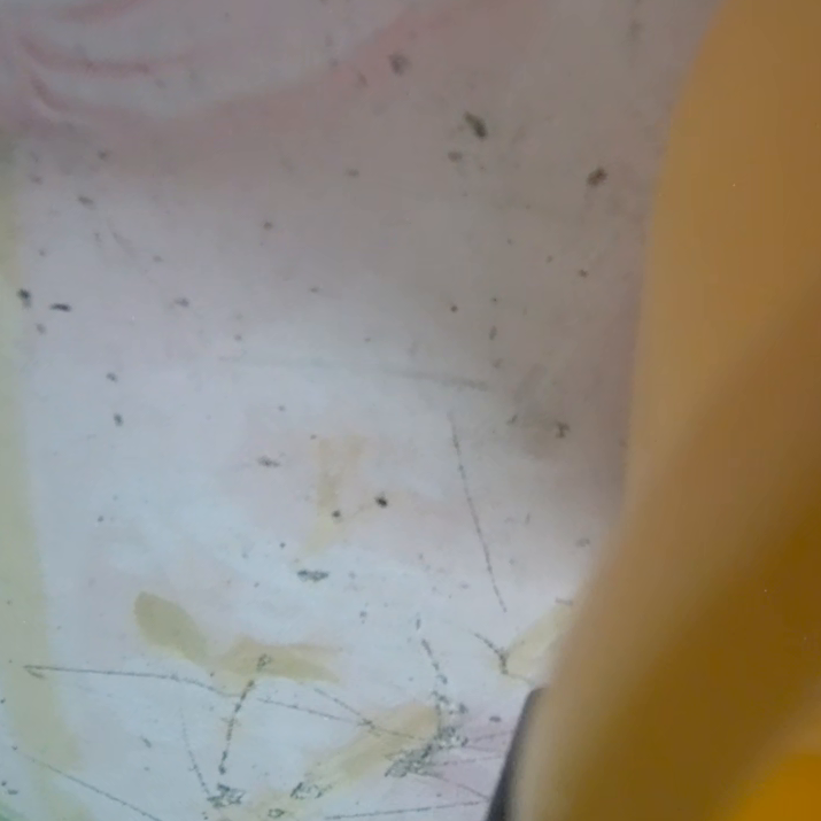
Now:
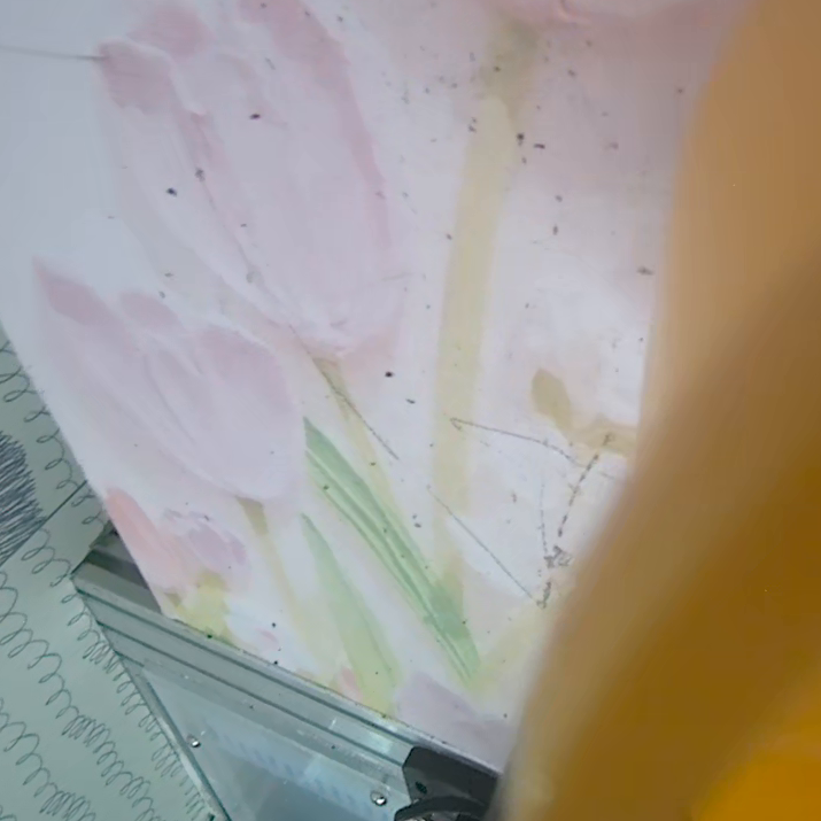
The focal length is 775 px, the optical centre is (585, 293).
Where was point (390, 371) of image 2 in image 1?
out of view
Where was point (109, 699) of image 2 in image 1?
out of view
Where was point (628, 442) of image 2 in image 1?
[292, 662]
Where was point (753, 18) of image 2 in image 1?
[361, 123]
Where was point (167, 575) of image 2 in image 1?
out of view
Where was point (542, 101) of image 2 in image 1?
[47, 242]
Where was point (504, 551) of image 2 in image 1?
[150, 801]
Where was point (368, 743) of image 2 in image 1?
out of view
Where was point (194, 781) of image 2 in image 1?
out of view
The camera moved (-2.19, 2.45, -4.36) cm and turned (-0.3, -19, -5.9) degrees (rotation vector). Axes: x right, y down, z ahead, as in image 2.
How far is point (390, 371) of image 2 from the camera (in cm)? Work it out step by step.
Match in image 1: out of view, so can't triangulate
Depth by eye ≈ 22.0 cm
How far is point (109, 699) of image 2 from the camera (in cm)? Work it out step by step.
Match in image 1: out of view, so can't triangulate
Depth by eye ≈ 46.2 cm
